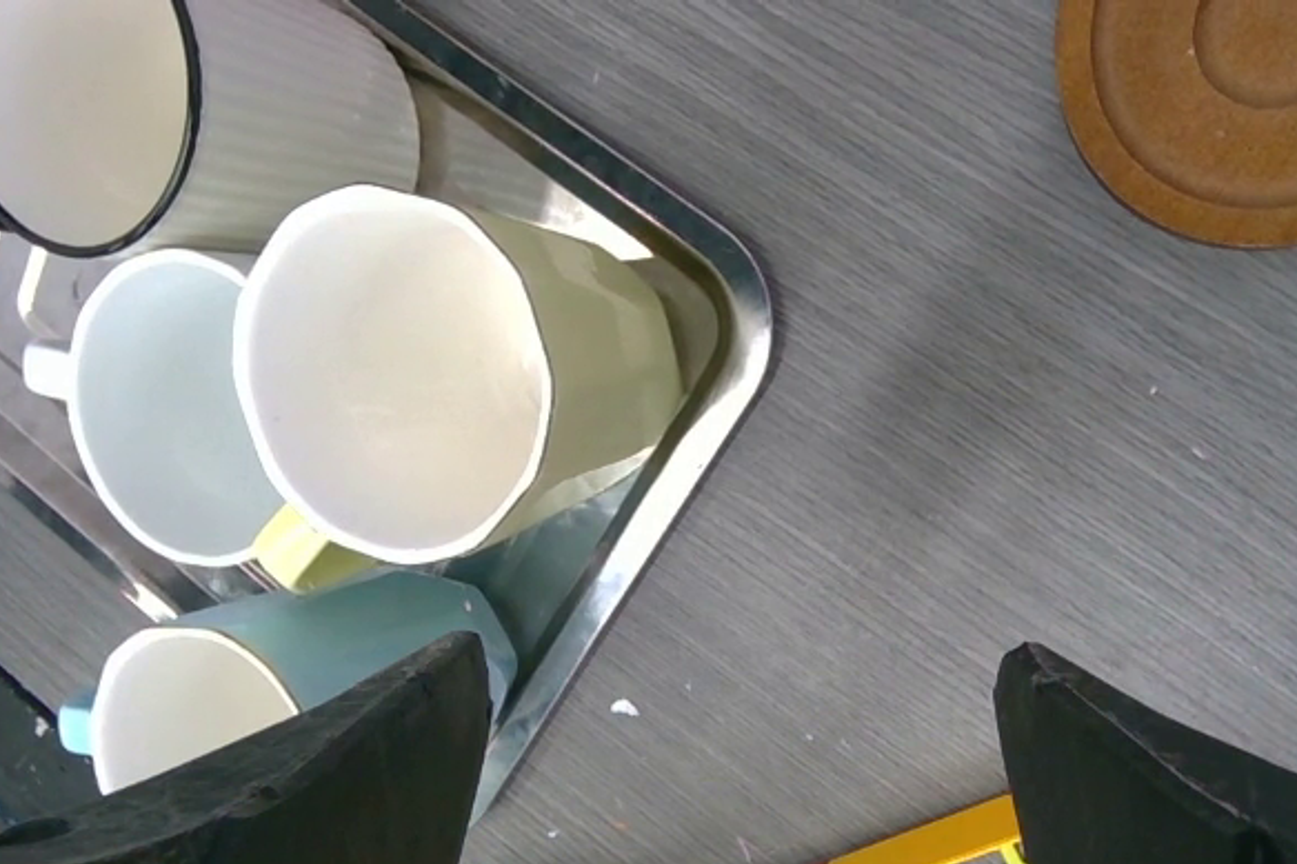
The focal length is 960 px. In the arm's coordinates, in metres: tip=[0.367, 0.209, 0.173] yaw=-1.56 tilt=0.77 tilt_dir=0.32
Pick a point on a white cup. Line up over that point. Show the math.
White cup: at (454, 343)
Going straight down, the gripper lands at: (894, 531)
Offset right in the picture ~ -0.105 m
Offset up in the picture ~ 0.056 m
Picture right, in the arm's axes = (cos(yaw), sin(yaw)) = (cos(-1.56), sin(-1.56)) = (0.011, -1.000)
Picture up, in the arm's axes = (-sin(yaw), cos(yaw)) = (1.000, 0.011)
Move = offset right * picture right + offset up * picture up = -0.105 * (0.011, -1.000) + 0.056 * (1.000, 0.011) = (0.055, 0.106) m
Target = tip + move = (0.367, 0.209) + (0.055, 0.106) = (0.422, 0.315) m
Distance to move = sqrt(0.055**2 + 0.106**2) = 0.119 m
Already lined up (within 0.02 m)? 0.119 >= 0.02, so no
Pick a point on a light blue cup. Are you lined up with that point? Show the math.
Light blue cup: at (249, 660)
Going straight down, the gripper lands at: (894, 531)
Offset right in the picture ~ -0.147 m
Offset up in the picture ~ -0.024 m
Picture right, in the arm's axes = (cos(yaw), sin(yaw)) = (cos(-1.56), sin(-1.56)) = (0.011, -1.000)
Picture up, in the arm's axes = (-sin(yaw), cos(yaw)) = (1.000, 0.011)
Move = offset right * picture right + offset up * picture up = -0.147 * (0.011, -1.000) + (-0.024) * (1.000, 0.011) = (-0.026, 0.147) m
Target = tip + move = (0.367, 0.209) + (-0.026, 0.147) = (0.341, 0.356) m
Distance to move = sqrt((-0.026)**2 + 0.147**2) = 0.149 m
Lined up (within 0.02 m)? 0.149 >= 0.02, so no
